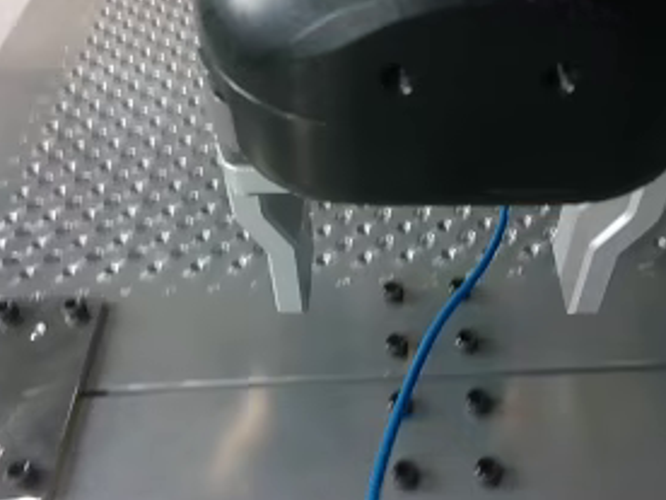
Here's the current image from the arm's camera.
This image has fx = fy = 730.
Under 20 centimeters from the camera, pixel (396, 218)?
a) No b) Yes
a
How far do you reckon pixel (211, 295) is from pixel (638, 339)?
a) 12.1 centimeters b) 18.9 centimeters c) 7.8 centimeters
b
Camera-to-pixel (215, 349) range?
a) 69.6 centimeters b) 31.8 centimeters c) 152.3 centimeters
b
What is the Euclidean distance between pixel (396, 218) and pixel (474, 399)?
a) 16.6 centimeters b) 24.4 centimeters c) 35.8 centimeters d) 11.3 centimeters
d
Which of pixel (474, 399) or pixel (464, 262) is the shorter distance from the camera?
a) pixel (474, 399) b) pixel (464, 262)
a
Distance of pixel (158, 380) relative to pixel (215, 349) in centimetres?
2.7 centimeters
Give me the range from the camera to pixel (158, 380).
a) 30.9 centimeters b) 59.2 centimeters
a
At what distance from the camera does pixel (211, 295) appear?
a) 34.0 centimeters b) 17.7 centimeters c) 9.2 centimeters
a
